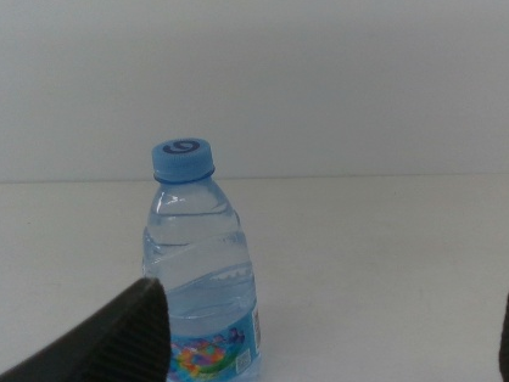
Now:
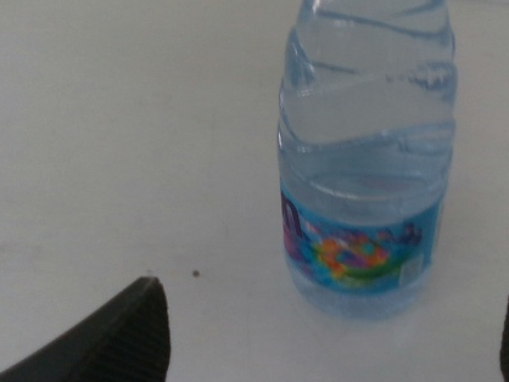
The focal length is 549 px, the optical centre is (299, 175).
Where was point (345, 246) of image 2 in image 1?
[195, 351]
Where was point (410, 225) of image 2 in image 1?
[234, 329]
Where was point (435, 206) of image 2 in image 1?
[249, 314]
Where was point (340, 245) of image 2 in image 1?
[192, 351]
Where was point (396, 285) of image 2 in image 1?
[235, 373]
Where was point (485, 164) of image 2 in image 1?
[297, 288]
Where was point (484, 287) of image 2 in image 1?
[299, 368]
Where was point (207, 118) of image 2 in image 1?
[90, 293]
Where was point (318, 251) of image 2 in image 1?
[179, 360]
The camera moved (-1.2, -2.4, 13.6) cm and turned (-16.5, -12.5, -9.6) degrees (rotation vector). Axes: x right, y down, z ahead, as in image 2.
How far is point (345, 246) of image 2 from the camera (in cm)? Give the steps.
Match in image 1: (195, 351)
Lens distortion: small
With the camera's turn undone = (195, 351) rotated by (16.5, 12.5, 9.6) degrees = (305, 177)
Parallax in y = 177 − 246 = -69 px
Pixels from centre = 177 − 175 = 2 px
Depth = (focal length × move down − pixels from centre × move ahead) ÷ parallax = (549 × (-2.4) − 2 × 13.6) ÷ (-69) = (-1317.6 − 27.2) ÷ (-69) = -1344.8 ÷ (-69) = 19.5 cm
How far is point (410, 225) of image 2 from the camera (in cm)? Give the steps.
Match in image 1: (234, 329)
Lens distortion: small
With the camera's turn undone = (234, 329) rotated by (16.5, 12.5, 9.6) degrees = (344, 164)
Parallax in x = 344 − 410 = -66 px
Pixels from centre = 344 − 299 = 45 px
Depth = (focal length × move right − pixels from centre × move ahead) ÷ parallax = (549 × (-1.2) − 45 × 13.6) ÷ (-66) = (-658.8 − 612) ÷ (-66) = -1270.8 ÷ (-66) = 19.3 cm
